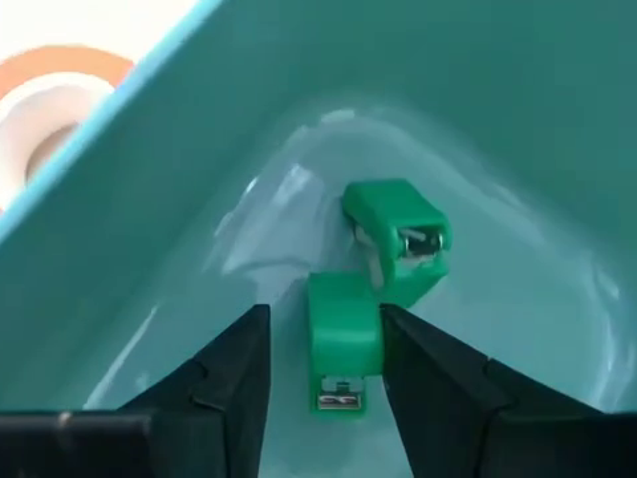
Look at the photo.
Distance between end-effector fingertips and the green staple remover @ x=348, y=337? 0.5 inches
